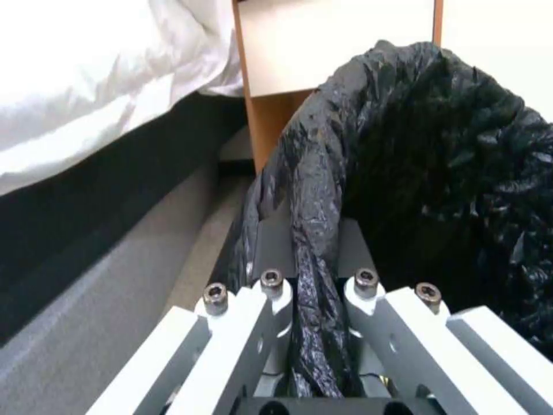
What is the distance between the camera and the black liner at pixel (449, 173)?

Approximately 19.7 cm.

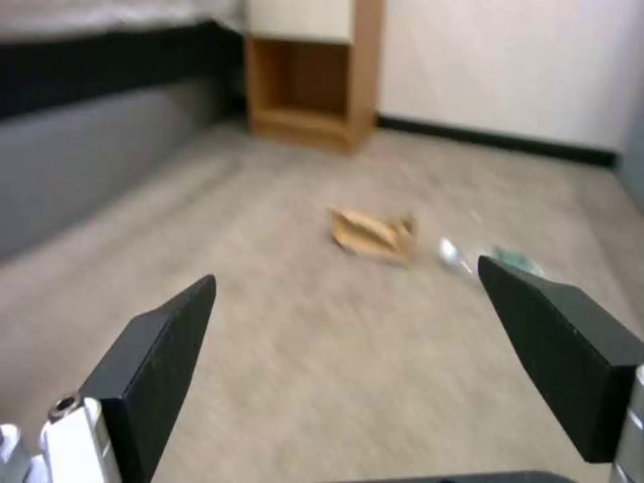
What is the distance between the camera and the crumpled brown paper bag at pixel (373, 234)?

Approximately 67.2 cm.

